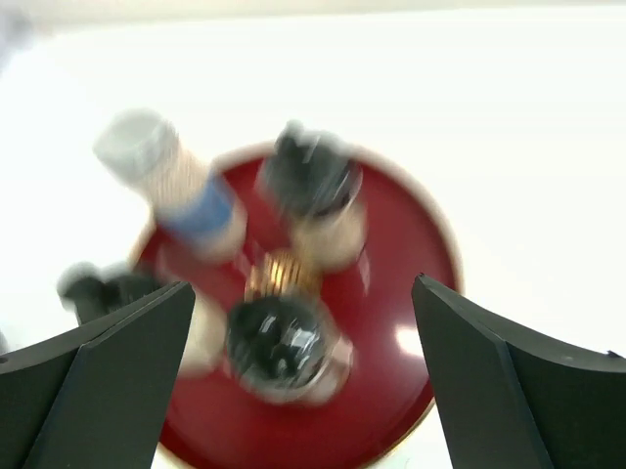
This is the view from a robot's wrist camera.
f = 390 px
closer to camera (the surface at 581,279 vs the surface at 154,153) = The surface at 154,153.
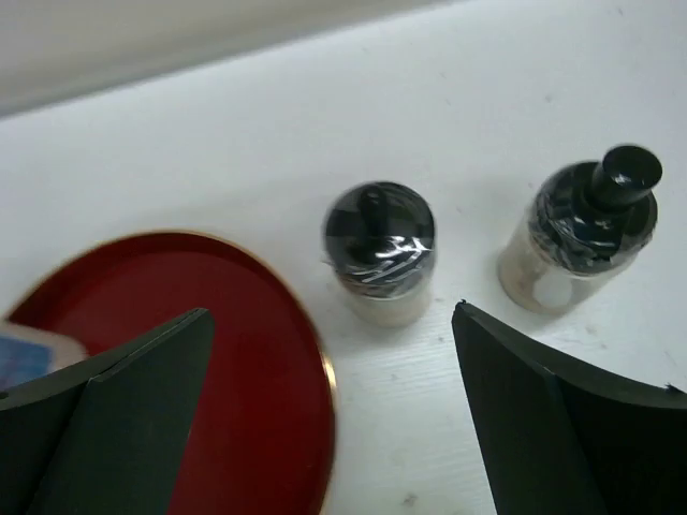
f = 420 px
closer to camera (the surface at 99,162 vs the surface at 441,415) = The surface at 441,415.
